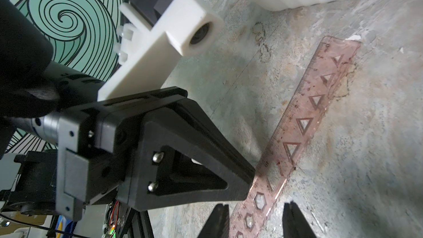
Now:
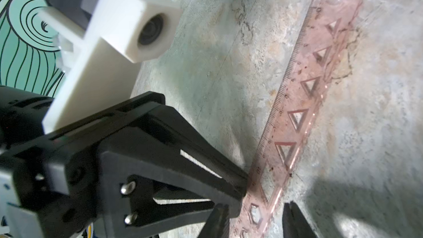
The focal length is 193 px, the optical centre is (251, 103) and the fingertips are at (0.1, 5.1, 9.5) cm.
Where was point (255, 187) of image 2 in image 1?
[262, 178]
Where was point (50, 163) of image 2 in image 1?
[104, 123]
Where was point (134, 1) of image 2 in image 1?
[197, 9]
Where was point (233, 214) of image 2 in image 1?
[242, 198]
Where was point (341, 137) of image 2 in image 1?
[337, 140]
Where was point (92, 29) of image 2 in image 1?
[159, 25]
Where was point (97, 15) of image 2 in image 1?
[165, 15]
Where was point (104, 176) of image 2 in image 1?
[143, 142]
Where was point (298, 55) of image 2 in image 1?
[309, 76]
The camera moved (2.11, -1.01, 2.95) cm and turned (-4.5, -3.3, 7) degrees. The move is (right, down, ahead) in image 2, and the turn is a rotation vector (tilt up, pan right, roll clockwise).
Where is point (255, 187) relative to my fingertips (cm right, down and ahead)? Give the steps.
In image 1: (262, 178)
Lens distortion: small
Corrected for the turn = (262, 178) rotated by (4.5, 3.3, -7) degrees = (281, 159)
Disparity in y = 159 − 187 = -28 px
Pixels from centre = 159 − 103 = 56 px
Depth = (focal length × move down − pixels from centre × move ahead) ÷ disparity = (193 × (-1.01) − 56 × 2.95) ÷ (-28) = (-194.93 − 165.2) ÷ (-28) = -360.13 ÷ (-28) = 12.9 cm
Right of the camera ≈ 0.3 cm
Down from the camera ≈ 5.2 cm
Offset = (right, down, depth) − fingertips = (0.3, 5.2, 12.9) − (0.1, 5.1, 9.5) = (0.2, 0.1, 3.4) cm
If I closed now, would that point be between the fingertips? no
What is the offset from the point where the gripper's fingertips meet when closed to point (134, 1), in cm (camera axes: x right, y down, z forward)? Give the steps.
In image 1: (197, 9)
Lens distortion: small
Corrected for the turn = (197, 9) rotated by (4.5, 3.3, -7) degrees = (195, -2)
Disparity in x = 195 − 134 = 61 px
Pixels from centre = 195 − 251 = -56 px
Depth = (focal length × move right − pixels from centre × move ahead) ÷ disparity = (193 × 2.11 − (-56) × 2.95) ÷ 61 = (407.23 − (-165.2)) ÷ 61 = 572.43 ÷ 61 = 9.4 cm
Right of the camera ≈ -5.8 cm
Down from the camera ≈ -4.6 cm
Offset = (right, down, depth) − fingertips = (-5.8, -4.6, 9.4) − (0.1, 5.1, 9.5) = (-5.9, -9.7, -0.1) cm
If I closed now, would that point be between the fingertips? no
